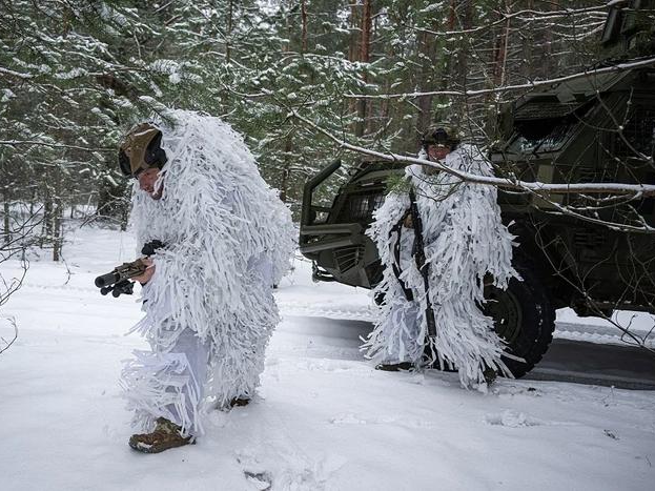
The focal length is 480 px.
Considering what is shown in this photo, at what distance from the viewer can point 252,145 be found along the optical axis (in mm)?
8223

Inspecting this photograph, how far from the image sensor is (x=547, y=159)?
399 centimetres

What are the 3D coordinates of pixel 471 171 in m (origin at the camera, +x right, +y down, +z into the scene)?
(1.02, -0.52, 3.41)

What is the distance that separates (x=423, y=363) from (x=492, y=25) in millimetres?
2492

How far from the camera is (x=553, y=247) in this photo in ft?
13.5

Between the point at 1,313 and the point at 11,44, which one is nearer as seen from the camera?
the point at 11,44

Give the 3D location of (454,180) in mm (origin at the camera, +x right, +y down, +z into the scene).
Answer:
(899, -461, 3413)

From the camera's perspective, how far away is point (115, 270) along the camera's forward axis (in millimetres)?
2109

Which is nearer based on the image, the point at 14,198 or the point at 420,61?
the point at 14,198

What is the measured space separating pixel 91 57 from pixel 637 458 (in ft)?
12.8

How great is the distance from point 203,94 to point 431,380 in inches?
104

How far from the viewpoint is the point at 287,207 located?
283 centimetres

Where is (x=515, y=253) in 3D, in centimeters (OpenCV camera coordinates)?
(155, 7, 400)

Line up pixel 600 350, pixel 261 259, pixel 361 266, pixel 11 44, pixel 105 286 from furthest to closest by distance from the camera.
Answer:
pixel 600 350 > pixel 361 266 > pixel 11 44 > pixel 261 259 > pixel 105 286

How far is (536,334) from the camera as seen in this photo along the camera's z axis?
388 cm

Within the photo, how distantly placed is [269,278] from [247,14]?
338 inches

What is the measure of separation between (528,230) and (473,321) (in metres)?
1.04

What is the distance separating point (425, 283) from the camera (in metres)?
3.56

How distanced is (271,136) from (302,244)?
2.92 m

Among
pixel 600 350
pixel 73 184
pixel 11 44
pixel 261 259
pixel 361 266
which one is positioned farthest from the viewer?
pixel 73 184

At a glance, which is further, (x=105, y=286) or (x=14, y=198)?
(x=14, y=198)

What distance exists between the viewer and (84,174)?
1302cm

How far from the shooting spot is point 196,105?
3.01 metres
